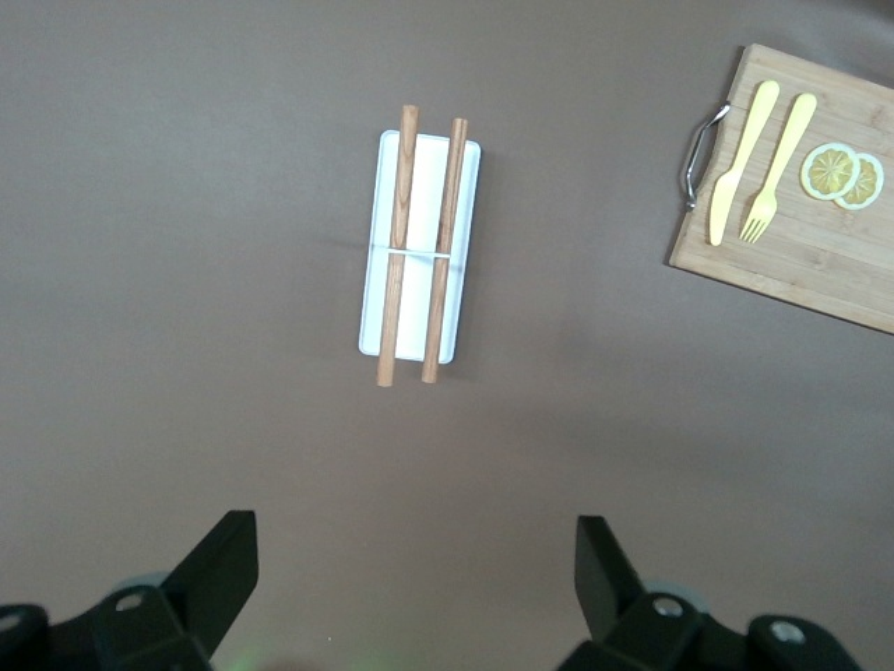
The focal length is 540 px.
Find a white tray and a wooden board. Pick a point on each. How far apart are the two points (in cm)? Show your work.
White tray: pixel (429, 168), depth ≈ 56.5 cm
Wooden board: pixel (824, 257), depth ≈ 59.6 cm
Gap across the image ≈ 44.6 cm
Depth gap = 59.6 - 56.5 = 3.1 cm
Straight-line distance = sqrt(gap across the image^2 + depth gap^2) = sqrt(44.6^2 + 3.1^2) = 44.7 cm
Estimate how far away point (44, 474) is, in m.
0.620
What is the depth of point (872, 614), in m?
0.690
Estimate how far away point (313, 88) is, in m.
0.559
